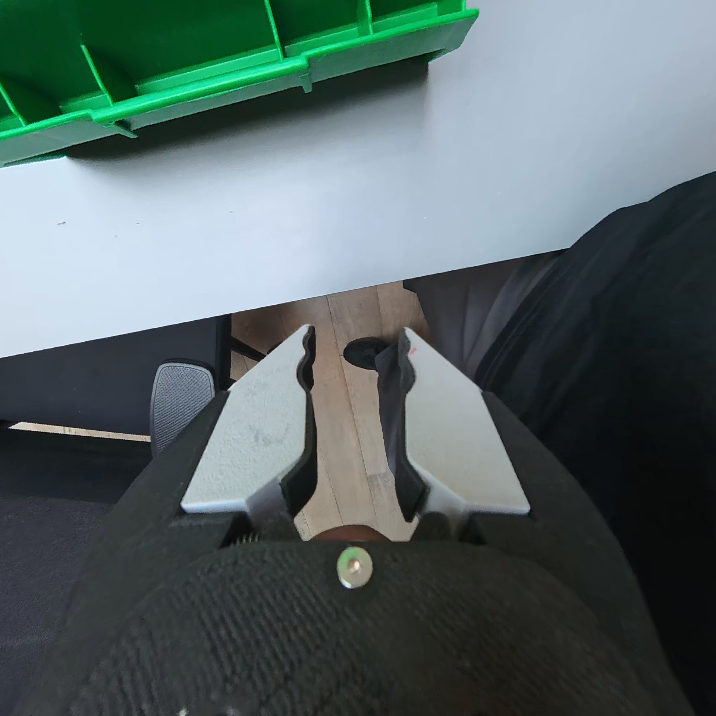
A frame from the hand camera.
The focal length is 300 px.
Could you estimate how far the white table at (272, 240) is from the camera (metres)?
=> 0.197
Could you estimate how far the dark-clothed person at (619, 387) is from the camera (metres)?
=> 0.133
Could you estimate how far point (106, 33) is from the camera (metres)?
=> 0.101
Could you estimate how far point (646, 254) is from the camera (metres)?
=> 0.151
